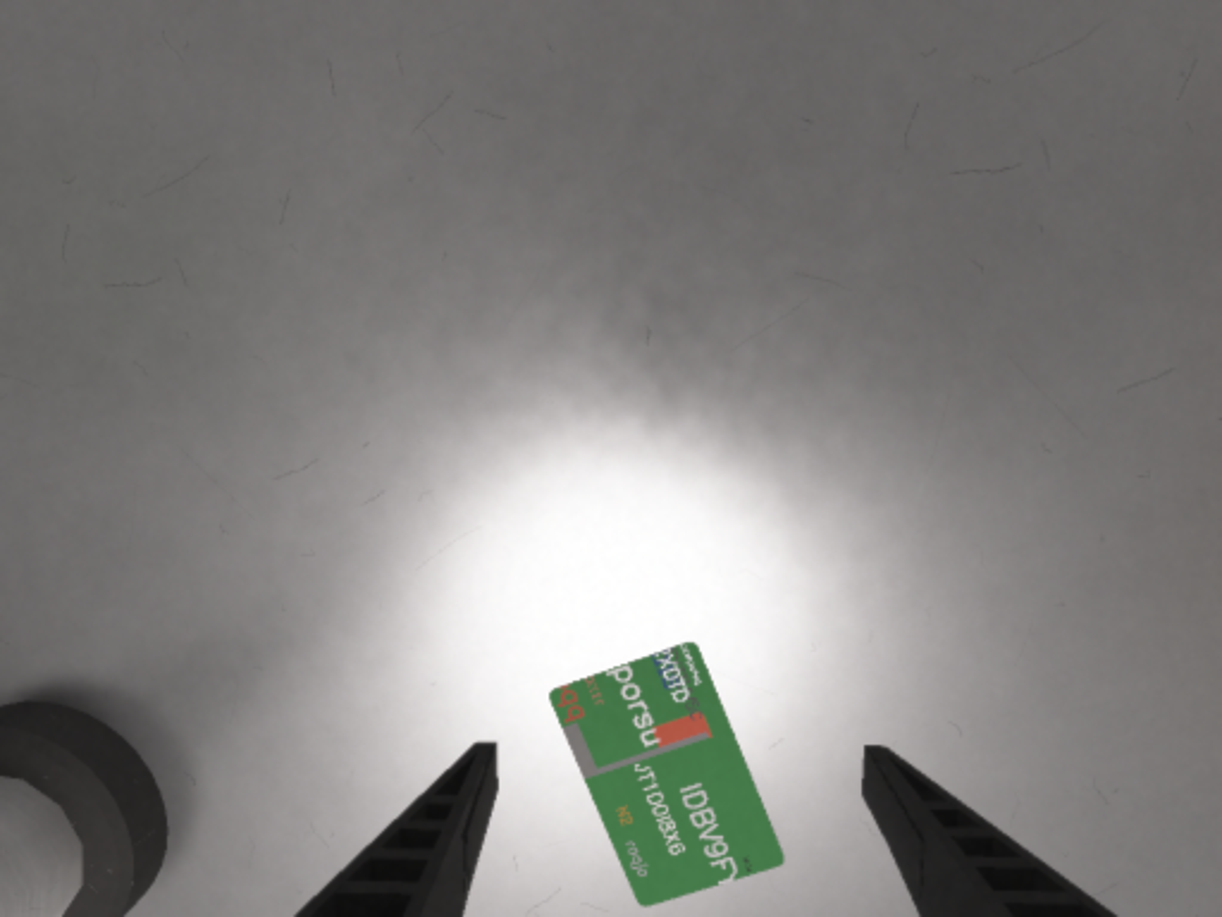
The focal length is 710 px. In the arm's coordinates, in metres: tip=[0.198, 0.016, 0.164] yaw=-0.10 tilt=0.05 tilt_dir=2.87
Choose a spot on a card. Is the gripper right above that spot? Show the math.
Card: at (667, 774)
Where the gripper would land: (673, 588)
Error right in the picture: about -0.001 m
Error up in the picture: about -0.065 m
Picture right, in the arm's axes = (cos(yaw), sin(yaw)) = (cos(-0.10), sin(-0.10)) = (0.995, -0.100)
Picture up, in the arm's axes = (-sin(yaw), cos(yaw)) = (0.100, 0.995)
Move = error right * picture right + error up * picture up = -0.001 * (0.995, -0.100) + (-0.065) * (0.100, 0.995) = (-0.007, -0.065) m
New position = tip + move = (0.198, 0.016) + (-0.007, -0.065) = (0.191, -0.049) m
Distance to move = sqrt((-0.007)^2 + (-0.065)^2) = 0.065 m
Lined up (within 0.02 m)? 0.065 >= 0.02, so no
